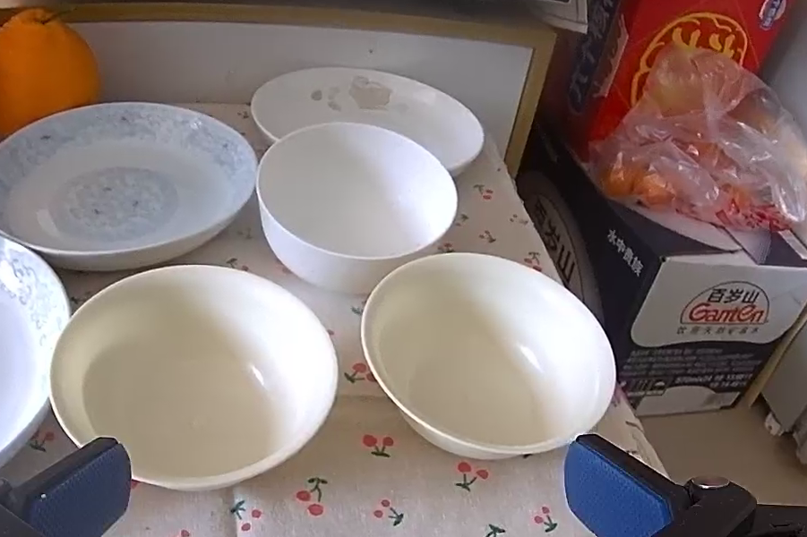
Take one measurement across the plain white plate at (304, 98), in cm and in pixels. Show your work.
Actual size ≈ 17.8 cm
Opposite edges: (256, 92), (483, 136)
Size in the image = √((483 - 256)² + (136 - 92)²) = 231 px
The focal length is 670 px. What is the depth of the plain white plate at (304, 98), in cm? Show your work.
Depth = focal length · actual size / size in the image = 670 · 17.8 / 231 = 51.6 cm
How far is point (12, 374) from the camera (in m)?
0.292
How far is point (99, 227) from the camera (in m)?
0.379
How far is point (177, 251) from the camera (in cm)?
34.8
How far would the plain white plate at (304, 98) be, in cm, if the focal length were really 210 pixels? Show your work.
Depth = focal length · actual size / size in the image = 210 · 17.8 / 231 = 16.2 cm
